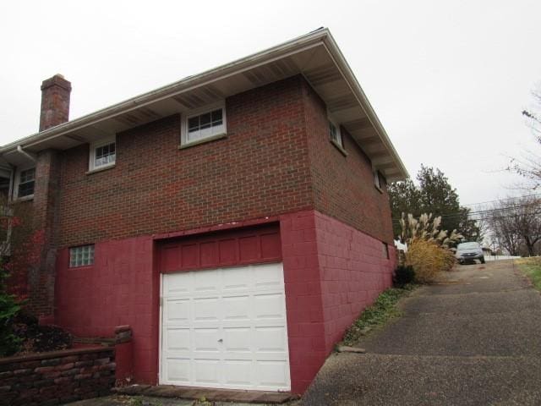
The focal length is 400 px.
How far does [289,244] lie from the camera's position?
682 centimetres

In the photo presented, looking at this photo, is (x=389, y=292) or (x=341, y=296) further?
(x=389, y=292)

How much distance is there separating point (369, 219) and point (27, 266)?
8.61m

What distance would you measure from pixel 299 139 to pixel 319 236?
177cm

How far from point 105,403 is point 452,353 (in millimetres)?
5828

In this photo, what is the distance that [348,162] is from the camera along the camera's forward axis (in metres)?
9.83

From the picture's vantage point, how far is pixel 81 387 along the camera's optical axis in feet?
23.7

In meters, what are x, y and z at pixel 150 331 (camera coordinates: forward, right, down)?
(7.85, -2.36, 2.51)

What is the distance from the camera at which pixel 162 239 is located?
27.2ft

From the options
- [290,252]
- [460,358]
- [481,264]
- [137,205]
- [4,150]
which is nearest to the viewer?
[460,358]

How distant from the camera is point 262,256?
723 cm

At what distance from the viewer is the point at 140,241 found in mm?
8469

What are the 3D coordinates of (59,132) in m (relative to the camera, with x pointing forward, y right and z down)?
(9.43, -4.97, -1.66)

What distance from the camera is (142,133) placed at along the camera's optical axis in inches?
360

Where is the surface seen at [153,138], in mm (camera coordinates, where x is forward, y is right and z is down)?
(8938, -2616, -1445)

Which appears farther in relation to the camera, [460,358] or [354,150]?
[354,150]

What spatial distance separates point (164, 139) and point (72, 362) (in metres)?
4.69

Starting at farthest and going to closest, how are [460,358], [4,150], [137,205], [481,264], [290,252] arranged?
[481,264] > [4,150] > [137,205] > [290,252] > [460,358]

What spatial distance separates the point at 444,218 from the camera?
1398 inches

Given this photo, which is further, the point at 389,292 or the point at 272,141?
the point at 389,292

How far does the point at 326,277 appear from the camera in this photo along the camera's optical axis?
6.83 metres

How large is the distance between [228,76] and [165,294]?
14.7 feet

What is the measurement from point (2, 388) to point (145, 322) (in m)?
2.46
